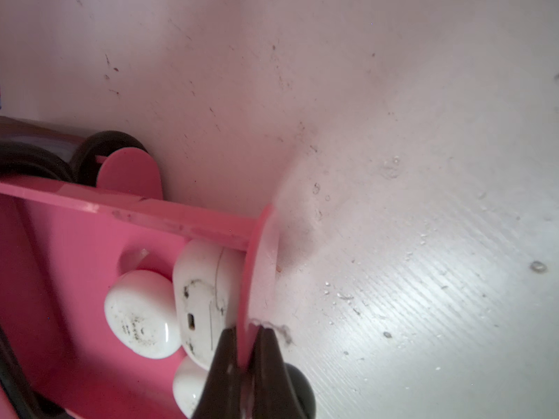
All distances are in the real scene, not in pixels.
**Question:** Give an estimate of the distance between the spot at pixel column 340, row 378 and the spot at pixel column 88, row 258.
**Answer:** 19.7 cm

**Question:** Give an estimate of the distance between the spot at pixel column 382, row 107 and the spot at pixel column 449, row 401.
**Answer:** 16.9 cm

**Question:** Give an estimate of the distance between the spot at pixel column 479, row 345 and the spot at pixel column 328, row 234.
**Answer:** 9.4 cm

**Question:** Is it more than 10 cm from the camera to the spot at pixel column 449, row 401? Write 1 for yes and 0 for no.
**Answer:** 1

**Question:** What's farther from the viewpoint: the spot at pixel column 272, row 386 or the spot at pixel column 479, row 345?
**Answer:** The spot at pixel column 479, row 345

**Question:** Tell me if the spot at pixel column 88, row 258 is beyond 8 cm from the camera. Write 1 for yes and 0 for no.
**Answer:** 1

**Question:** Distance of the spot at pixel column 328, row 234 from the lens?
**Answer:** 15.3 cm

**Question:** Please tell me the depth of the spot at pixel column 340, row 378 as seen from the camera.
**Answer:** 18.6 cm

